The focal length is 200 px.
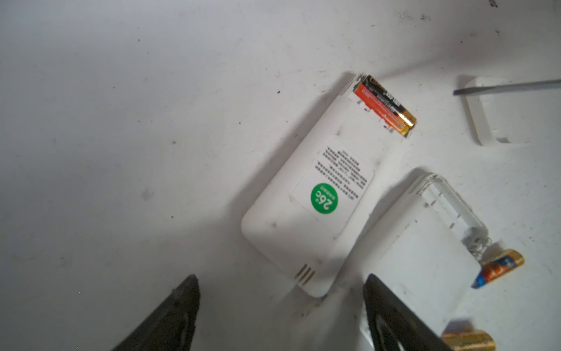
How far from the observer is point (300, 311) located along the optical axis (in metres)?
0.103

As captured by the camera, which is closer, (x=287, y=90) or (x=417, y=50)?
(x=287, y=90)

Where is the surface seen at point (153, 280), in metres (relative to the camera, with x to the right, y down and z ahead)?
(-0.062, 0.050, 0.096)

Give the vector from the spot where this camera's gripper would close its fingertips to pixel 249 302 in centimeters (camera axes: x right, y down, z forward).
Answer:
(-1.5, 1.3, 0.8)

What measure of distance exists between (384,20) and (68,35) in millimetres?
221

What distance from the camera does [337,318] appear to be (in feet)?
0.306

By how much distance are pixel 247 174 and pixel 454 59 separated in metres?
0.199

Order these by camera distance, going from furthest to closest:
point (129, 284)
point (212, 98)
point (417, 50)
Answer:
1. point (417, 50)
2. point (212, 98)
3. point (129, 284)

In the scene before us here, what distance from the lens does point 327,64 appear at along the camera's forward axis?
14.2 centimetres

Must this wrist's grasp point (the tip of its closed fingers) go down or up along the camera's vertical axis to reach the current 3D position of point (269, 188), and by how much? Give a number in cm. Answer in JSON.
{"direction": "up", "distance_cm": 4.3}

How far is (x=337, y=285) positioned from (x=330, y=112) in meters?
0.088

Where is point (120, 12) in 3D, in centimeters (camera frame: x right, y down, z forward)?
(-10.0, -9.3, 12.4)

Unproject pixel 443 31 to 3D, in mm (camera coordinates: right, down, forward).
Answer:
(146, -116, 175)

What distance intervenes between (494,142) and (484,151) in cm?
1.1

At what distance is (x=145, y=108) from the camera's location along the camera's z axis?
0.369 ft

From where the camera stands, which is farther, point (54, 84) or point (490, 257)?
point (490, 257)

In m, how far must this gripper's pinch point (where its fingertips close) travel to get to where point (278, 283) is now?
0.014

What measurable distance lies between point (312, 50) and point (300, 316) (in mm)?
157

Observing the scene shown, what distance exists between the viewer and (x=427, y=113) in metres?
0.147

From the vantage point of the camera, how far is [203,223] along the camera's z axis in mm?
105

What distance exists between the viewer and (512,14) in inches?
7.97

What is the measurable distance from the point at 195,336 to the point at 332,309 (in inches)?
2.64

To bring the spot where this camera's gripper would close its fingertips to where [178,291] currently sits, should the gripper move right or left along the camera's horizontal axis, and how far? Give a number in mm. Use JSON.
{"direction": "left", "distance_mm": 41}

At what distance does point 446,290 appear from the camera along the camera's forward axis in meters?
0.106

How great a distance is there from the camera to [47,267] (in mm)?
90

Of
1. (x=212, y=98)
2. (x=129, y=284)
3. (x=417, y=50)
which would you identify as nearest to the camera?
(x=129, y=284)
